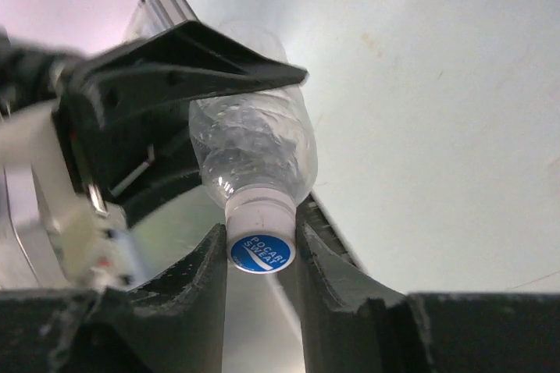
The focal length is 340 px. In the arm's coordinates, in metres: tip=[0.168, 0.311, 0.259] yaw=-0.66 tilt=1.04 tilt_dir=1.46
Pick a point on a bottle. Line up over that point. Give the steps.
Bottle: at (251, 128)
Going straight down, the gripper lands at: (433, 193)
Offset right in the picture ~ -0.020 m
Offset up in the picture ~ 0.047 m
Picture right, in the arm's axes = (cos(yaw), sin(yaw)) = (cos(-0.66), sin(-0.66)) = (0.790, -0.613)
Picture up, in the arm's axes = (-sin(yaw), cos(yaw)) = (0.613, 0.790)
Move = offset right * picture right + offset up * picture up = -0.020 * (0.790, -0.613) + 0.047 * (0.613, 0.790) = (0.013, 0.049) m
Goal = tip + move = (0.168, 0.311) + (0.013, 0.049) = (0.181, 0.360) m
Distance to move = sqrt(0.013**2 + 0.049**2) = 0.051 m
Already lined up (within 0.02 m)? 0.051 >= 0.02, so no
